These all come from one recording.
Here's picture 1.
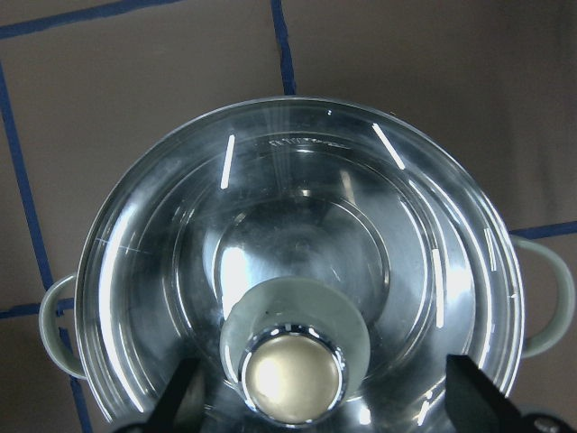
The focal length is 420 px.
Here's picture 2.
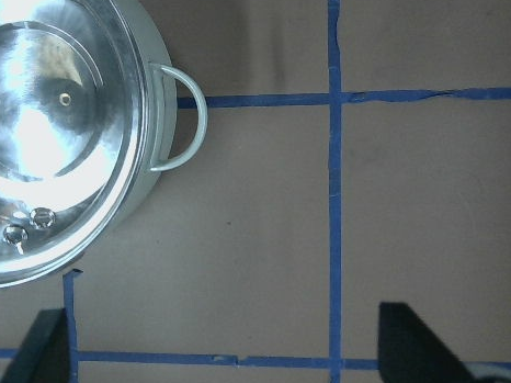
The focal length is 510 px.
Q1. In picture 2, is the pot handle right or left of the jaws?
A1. Left.

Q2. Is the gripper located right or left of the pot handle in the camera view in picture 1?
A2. Right.

